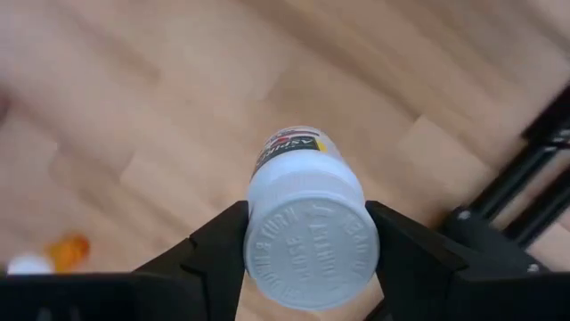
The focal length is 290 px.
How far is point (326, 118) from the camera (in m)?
0.326
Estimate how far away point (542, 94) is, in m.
0.318
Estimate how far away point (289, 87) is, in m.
0.321
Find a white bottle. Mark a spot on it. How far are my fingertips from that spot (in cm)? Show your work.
Where the fingertips would meet: at (310, 211), depth ≈ 10.9 cm
White bottle: at (312, 246), depth ≈ 8.6 cm
Ahead = object depth - fingertip depth = 8.6 - 10.9 = -2.3 cm
Right of the fingertips ≈ -0.2 cm
Down from the fingertips ≈ 0.6 cm
Straight-line distance = sqrt(ahead^2 + right^2 + down^2) = sqrt((-2.3)^2 + (-0.2)^2 + 0.6^2) = 2.4 cm
